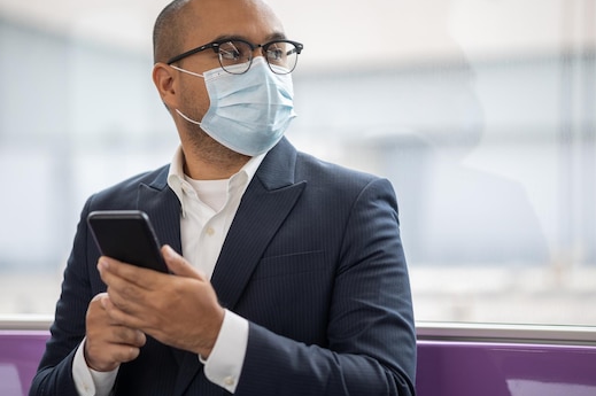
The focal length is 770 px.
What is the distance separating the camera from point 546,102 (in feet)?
6.45

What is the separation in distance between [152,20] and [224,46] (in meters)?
0.73

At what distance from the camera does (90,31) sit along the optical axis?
2.43 m

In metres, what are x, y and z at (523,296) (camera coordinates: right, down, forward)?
(0.58, 0.25, 2.00)

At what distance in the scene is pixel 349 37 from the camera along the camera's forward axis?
2141 mm

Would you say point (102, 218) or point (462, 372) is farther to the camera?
point (462, 372)

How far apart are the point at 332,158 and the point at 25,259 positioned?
1070 millimetres

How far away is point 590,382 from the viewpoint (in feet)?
5.70

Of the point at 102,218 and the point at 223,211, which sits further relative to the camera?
the point at 223,211

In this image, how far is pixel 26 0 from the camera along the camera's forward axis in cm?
248

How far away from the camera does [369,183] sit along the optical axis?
1.68 metres

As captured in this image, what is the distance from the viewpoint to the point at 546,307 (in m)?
1.98

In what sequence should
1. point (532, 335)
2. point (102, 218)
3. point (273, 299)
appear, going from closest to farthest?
point (102, 218)
point (273, 299)
point (532, 335)

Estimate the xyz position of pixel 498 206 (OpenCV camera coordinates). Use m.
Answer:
(0.52, 0.02, 2.02)

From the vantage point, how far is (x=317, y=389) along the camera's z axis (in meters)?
1.40

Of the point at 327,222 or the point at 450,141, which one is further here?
the point at 450,141

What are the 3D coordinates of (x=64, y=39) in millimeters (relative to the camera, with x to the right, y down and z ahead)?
(-743, -505, 2444)

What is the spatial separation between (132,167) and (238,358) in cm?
114

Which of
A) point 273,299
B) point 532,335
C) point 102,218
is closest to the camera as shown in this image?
point 102,218

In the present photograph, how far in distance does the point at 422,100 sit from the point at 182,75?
666 millimetres

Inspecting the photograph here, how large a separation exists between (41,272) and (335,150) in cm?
104

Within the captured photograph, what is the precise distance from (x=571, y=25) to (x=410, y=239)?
0.68m

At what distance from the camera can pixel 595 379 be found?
1736 mm
